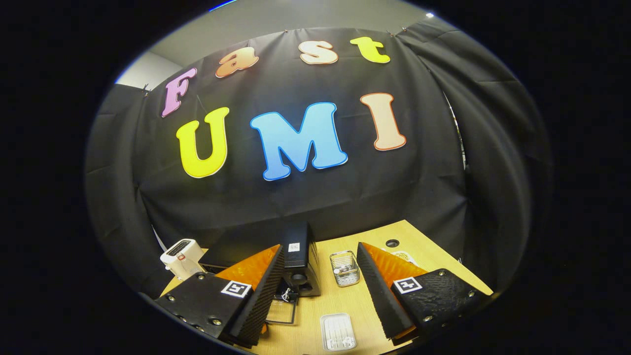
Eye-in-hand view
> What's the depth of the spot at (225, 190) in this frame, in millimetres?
Depth: 580 mm.
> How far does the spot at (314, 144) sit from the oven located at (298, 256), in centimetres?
About 43.0 cm apart.
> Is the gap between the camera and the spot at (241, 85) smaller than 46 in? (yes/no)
yes
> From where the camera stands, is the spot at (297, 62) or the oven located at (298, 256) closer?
Going with the oven located at (298, 256).
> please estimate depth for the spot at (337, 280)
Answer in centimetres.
Looks like 38.5 cm.
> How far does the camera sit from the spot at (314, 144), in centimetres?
About 56.9 cm.
